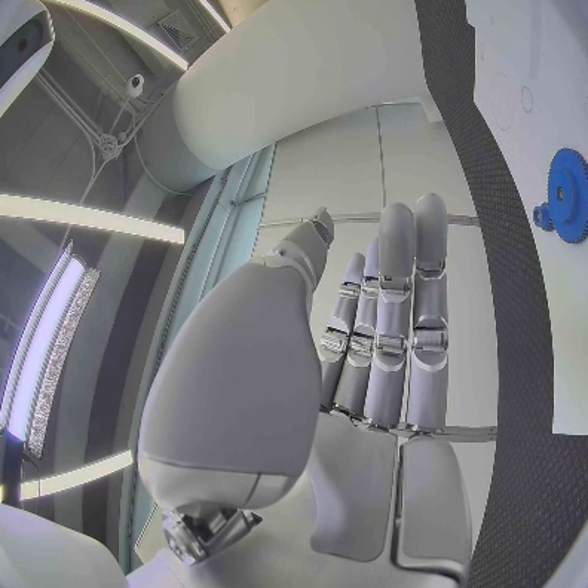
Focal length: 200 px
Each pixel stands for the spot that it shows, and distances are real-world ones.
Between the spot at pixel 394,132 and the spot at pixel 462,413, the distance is 1.40 m.
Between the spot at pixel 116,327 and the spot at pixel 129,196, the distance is 1.00 m.
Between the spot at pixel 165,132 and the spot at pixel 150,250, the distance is 0.79 m.
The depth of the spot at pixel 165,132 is 1.25 m.
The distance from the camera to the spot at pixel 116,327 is 1.11 m.
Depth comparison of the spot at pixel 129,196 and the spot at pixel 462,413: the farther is the spot at pixel 129,196.
